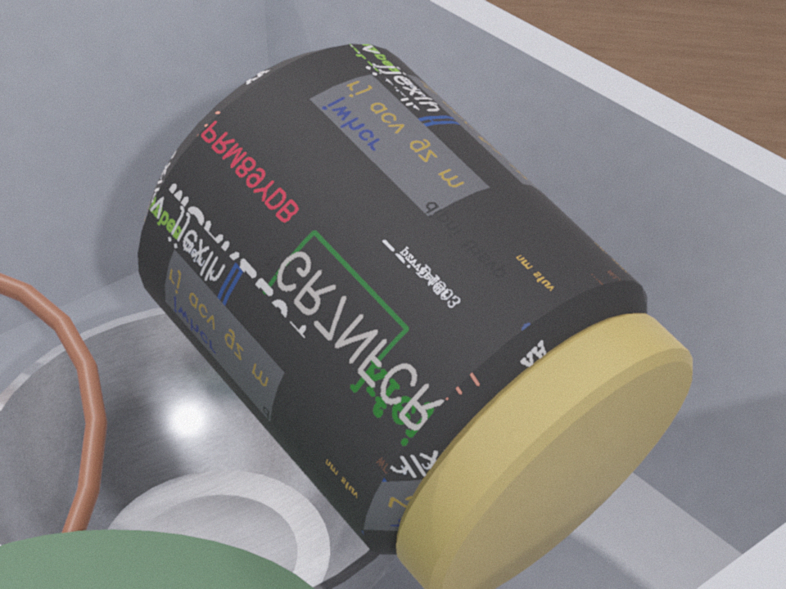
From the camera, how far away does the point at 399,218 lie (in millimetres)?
316

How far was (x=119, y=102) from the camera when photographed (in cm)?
47.8

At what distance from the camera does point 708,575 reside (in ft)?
1.347

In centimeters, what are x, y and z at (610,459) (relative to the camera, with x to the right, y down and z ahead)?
(4.9, 3.7, 33.8)

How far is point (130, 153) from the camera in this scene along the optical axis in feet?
1.612

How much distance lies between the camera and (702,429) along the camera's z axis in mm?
408

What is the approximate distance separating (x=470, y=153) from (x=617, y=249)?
0.282 feet

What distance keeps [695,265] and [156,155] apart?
7.81 inches

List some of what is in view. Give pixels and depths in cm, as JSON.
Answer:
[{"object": "jar", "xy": [408, 315], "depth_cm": 30.7}]

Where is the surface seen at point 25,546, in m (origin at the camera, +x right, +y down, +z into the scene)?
(-0.083, 0.057, 0.340)

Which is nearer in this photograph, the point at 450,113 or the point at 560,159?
the point at 450,113

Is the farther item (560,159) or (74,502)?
(560,159)

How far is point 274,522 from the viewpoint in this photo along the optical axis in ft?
1.383

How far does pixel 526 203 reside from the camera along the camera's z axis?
328 mm

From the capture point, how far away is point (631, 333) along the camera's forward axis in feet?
1.023

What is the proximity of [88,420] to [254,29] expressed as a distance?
0.178 meters

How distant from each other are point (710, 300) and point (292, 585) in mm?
131

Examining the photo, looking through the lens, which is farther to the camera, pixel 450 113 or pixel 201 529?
pixel 201 529
